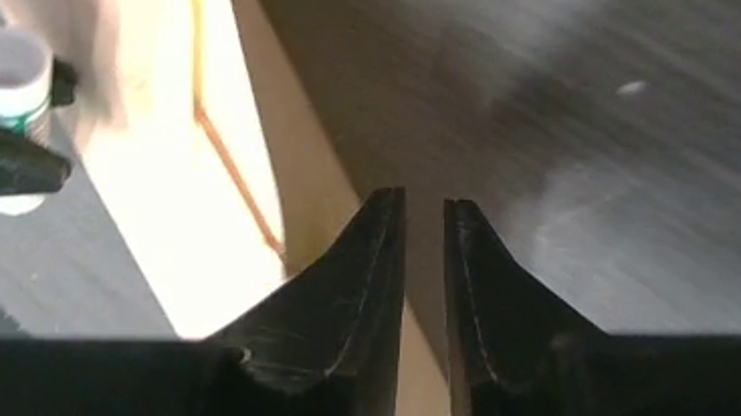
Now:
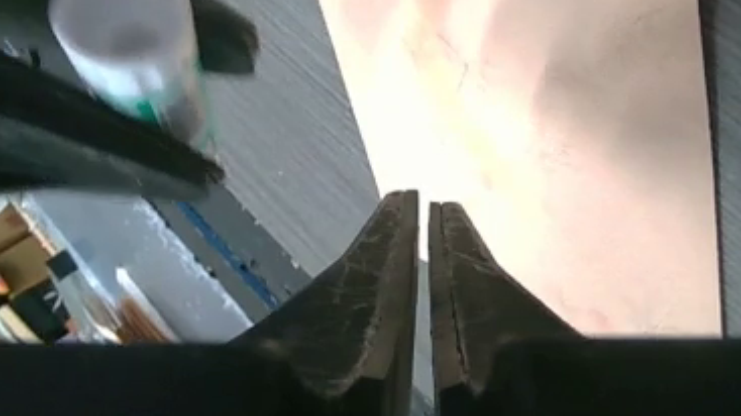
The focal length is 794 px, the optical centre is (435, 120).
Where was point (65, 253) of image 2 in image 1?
out of view
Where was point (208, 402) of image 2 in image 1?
on the gripper
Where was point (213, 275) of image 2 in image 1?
out of view
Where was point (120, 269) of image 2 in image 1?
out of view
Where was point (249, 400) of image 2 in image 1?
on the gripper
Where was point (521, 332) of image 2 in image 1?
on the gripper
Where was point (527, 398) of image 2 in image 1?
on the gripper
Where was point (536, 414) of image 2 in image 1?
on the gripper
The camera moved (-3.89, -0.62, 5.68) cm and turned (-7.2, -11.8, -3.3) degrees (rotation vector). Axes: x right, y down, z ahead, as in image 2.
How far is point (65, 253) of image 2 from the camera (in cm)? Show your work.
Match in image 1: out of view, so can't triangulate
Depth by eye ≈ 84.9 cm
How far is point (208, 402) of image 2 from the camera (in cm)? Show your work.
Match in image 1: it moves with the camera, so can't triangulate
Depth by eye ≈ 3.3 cm
